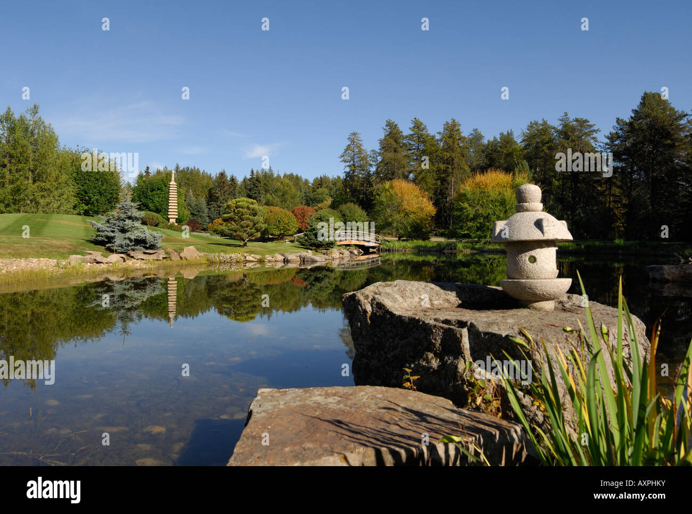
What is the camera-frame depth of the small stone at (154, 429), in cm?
401.6
